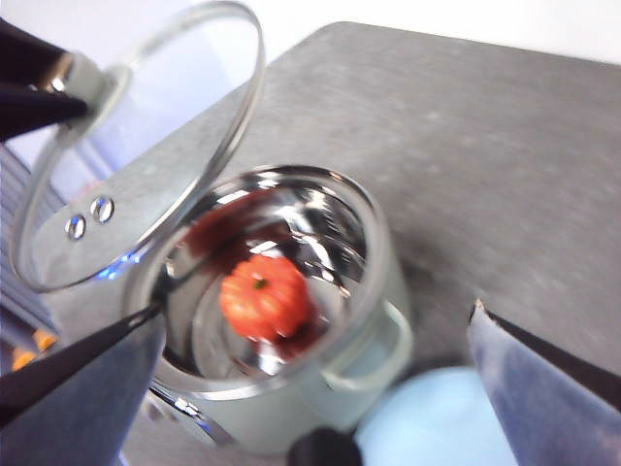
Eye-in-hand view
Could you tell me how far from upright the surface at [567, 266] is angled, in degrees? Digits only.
90
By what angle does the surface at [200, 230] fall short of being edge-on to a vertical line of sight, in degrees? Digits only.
8
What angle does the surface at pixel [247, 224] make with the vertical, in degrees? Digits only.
18
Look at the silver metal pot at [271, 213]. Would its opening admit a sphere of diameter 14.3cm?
yep
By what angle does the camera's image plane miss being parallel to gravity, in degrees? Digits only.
45
